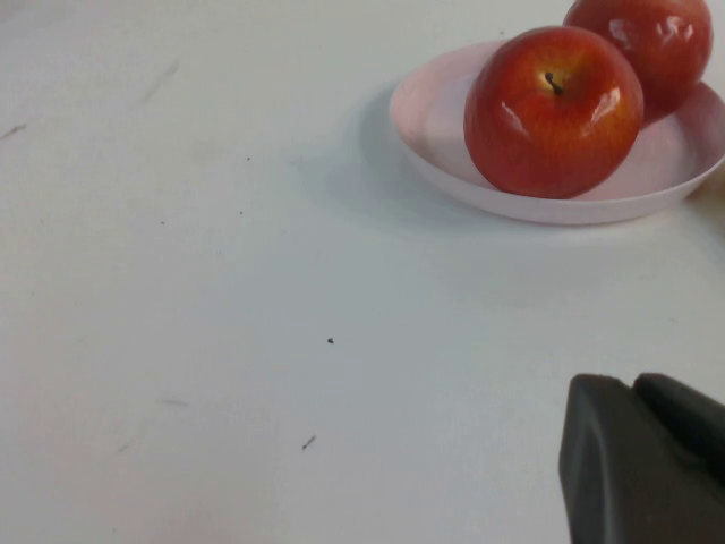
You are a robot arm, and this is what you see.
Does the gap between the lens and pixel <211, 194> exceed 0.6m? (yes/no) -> no
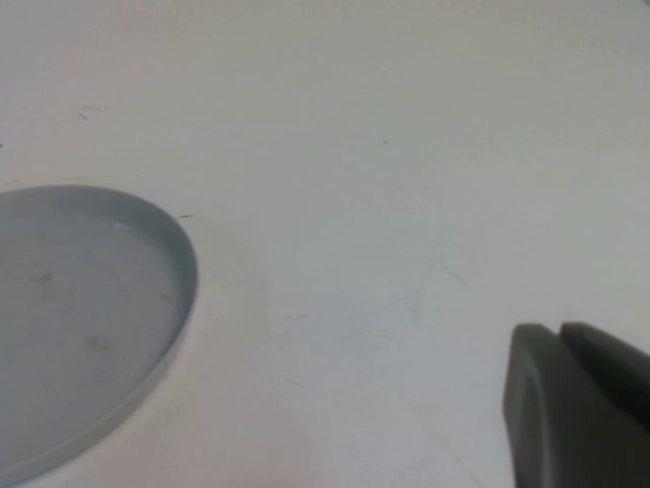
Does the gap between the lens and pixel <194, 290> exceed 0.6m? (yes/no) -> no
